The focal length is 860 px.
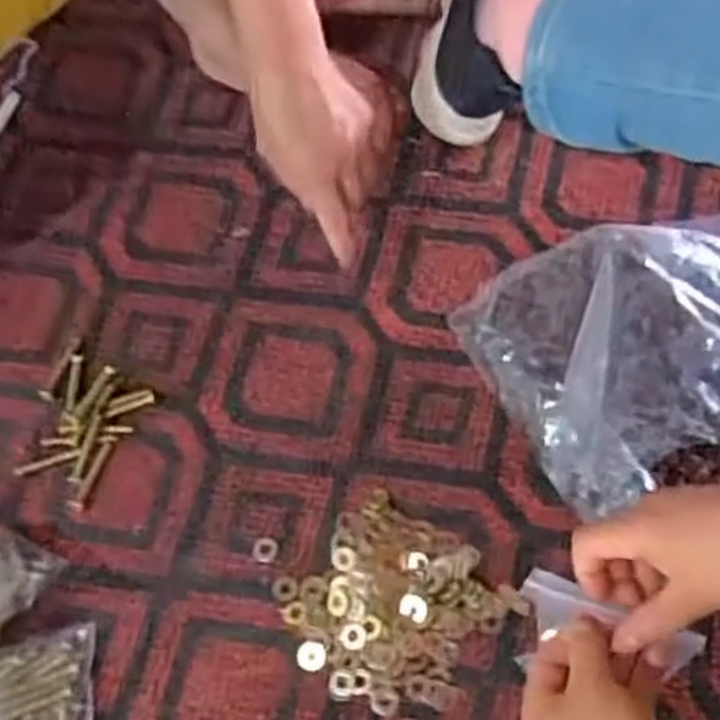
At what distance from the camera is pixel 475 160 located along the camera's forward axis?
2.415 feet

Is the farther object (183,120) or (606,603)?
(183,120)

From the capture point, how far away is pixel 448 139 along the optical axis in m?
0.743

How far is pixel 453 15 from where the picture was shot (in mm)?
693

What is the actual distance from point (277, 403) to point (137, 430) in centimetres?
10.5

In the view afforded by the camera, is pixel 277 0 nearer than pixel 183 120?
Yes

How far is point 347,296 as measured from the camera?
0.693 meters

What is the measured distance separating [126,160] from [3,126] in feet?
0.392

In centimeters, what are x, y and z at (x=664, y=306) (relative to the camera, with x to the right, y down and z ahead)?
(20.2, -3.3, 55.7)

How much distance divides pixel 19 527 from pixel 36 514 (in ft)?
0.047

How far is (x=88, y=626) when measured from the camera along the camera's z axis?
59.7 cm

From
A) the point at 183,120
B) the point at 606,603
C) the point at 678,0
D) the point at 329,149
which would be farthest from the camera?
the point at 183,120

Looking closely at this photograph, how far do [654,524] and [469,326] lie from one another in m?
0.254

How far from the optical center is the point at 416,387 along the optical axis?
0.650 m

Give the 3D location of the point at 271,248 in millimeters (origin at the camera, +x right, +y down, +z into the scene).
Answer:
(-67, -85, 733)

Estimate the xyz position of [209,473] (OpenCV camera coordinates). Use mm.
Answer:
(-106, 86, 639)

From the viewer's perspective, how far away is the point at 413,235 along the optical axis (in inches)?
27.91

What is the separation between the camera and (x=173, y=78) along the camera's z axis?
32.59 inches

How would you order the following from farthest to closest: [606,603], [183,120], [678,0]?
[183,120] > [678,0] > [606,603]

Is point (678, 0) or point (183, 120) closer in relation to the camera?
point (678, 0)

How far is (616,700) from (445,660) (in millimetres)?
169

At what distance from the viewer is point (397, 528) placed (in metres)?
0.592

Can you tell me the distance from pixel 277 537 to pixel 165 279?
24.2cm
